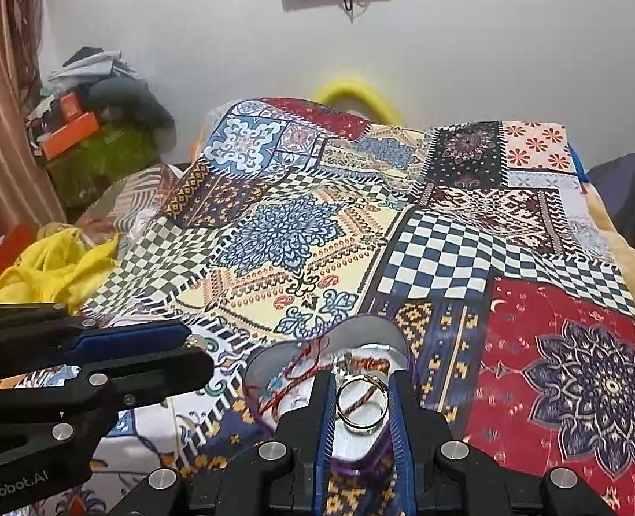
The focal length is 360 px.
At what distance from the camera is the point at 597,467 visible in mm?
118

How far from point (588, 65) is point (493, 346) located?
132.3 centimetres

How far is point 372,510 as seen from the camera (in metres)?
0.143

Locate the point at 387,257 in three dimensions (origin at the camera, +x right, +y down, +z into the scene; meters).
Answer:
(0.059, -0.001, 0.297)

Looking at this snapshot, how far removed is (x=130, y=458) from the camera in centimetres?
18.3

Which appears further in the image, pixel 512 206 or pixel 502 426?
pixel 512 206

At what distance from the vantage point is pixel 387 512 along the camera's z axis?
140 millimetres

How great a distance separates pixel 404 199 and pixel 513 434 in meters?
0.396

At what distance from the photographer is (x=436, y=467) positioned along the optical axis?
6.8 cm

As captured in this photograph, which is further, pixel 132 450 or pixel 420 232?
pixel 420 232

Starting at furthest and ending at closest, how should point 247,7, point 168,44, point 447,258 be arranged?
point 168,44 > point 247,7 > point 447,258

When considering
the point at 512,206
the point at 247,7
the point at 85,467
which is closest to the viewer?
the point at 85,467

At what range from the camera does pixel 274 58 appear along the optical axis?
50.91 inches

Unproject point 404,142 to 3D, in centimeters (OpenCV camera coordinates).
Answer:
(17.0, -23.7, 68.0)

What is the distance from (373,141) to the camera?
67.2cm

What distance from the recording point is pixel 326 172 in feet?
1.845

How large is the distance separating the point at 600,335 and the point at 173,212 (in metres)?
0.556

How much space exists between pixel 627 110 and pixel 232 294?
1.503m

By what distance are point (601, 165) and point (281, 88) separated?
51.61 inches

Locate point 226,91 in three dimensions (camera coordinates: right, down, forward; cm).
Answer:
(-41.7, -74.3, 144.0)

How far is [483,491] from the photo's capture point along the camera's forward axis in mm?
55

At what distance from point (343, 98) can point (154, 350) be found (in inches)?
52.74

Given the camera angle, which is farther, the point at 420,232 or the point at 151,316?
the point at 420,232
